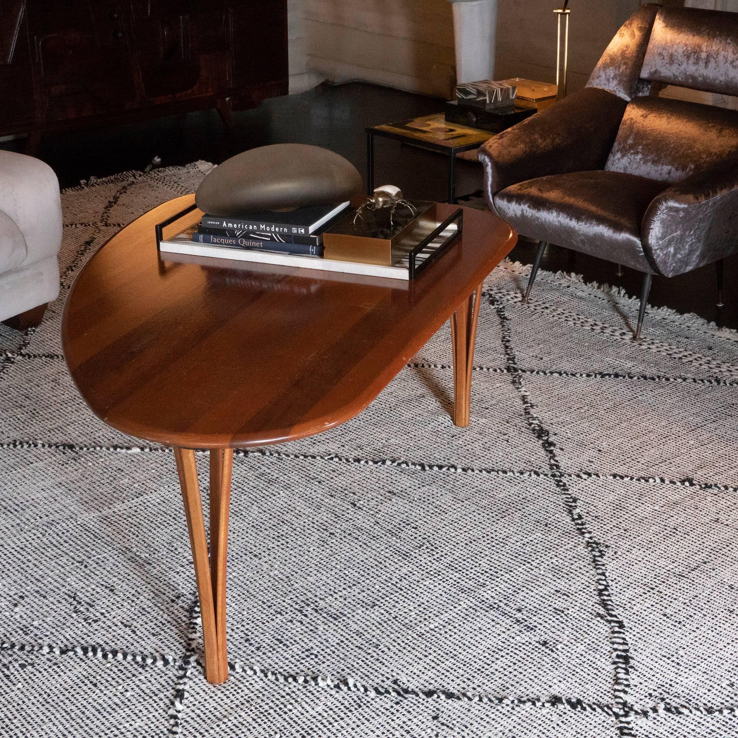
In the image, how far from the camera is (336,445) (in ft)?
6.66

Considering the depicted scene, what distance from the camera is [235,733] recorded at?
1.33 meters

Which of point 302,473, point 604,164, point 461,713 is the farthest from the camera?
point 604,164

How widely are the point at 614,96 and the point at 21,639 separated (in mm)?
2316

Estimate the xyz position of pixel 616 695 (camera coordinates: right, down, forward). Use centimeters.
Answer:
(38, 50, 139)

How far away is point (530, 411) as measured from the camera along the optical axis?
2160mm

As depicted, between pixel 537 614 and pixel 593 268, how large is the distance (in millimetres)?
1703

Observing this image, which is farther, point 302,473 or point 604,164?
point 604,164

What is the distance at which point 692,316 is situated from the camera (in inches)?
103

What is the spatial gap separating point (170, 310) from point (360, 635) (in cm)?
63

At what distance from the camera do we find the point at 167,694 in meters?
1.39

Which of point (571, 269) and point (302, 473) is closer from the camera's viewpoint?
point (302, 473)

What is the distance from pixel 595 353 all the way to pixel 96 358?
1462 millimetres

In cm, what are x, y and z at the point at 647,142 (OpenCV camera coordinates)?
(84, -68, 272)

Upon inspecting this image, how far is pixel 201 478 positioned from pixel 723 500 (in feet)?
3.51

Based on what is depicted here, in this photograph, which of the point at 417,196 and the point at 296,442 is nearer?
the point at 296,442

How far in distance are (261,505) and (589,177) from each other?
56.8 inches

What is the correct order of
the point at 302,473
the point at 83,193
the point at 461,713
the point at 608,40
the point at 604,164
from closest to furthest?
the point at 461,713 < the point at 302,473 < the point at 604,164 < the point at 83,193 < the point at 608,40

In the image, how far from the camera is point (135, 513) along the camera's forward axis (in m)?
1.81

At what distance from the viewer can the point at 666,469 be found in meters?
1.93

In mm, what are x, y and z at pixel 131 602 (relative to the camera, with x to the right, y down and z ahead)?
(-414, 407, 1578)

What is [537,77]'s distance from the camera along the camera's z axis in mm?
4727

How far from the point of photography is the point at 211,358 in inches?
54.2
